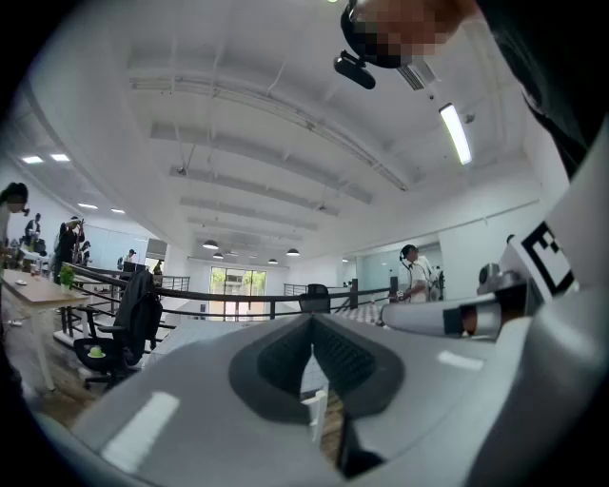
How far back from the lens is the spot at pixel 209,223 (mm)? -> ~4784mm
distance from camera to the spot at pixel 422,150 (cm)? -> ~205.3cm
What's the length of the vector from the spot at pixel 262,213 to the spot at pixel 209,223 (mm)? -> ~2102mm
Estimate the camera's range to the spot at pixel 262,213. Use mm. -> ~4891mm
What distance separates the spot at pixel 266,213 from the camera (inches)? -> ~196.1in
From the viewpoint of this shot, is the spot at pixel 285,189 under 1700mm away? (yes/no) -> no
